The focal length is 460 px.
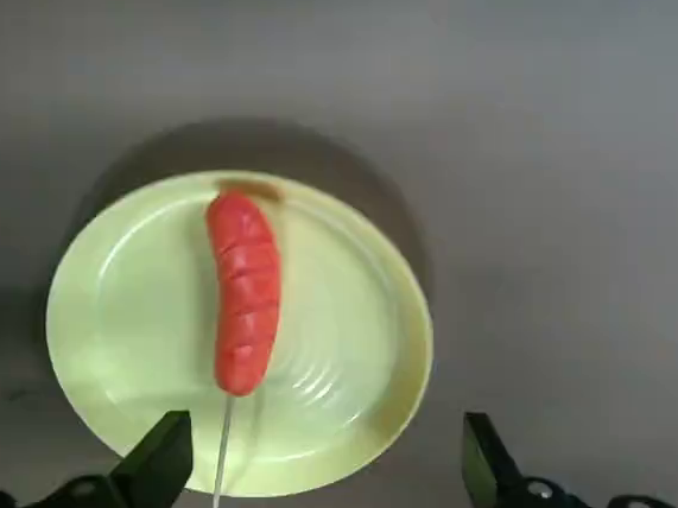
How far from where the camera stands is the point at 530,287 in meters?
0.235

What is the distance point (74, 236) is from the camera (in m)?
0.223

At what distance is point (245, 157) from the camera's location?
21.1 centimetres

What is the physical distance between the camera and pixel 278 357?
0.802 feet

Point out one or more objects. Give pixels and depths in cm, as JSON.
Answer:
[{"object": "round yellow plate", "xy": [329, 361], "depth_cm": 24.5}]

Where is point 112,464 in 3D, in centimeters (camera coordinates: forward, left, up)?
(27.3, 13.5, -12.6)

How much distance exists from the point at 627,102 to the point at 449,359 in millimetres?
151

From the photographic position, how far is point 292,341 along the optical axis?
0.792 feet

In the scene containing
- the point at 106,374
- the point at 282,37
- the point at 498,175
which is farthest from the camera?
the point at 106,374

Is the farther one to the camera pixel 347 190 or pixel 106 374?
pixel 106 374

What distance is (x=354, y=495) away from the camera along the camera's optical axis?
0.284 m

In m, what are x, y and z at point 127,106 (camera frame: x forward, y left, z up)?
(0.203, 0.091, 0.064)

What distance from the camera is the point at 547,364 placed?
0.826ft

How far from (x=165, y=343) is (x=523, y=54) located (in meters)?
0.218

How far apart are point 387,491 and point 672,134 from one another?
0.252 metres

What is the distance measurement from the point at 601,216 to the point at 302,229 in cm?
14.6

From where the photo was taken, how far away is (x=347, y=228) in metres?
0.212

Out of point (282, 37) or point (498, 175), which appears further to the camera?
point (498, 175)
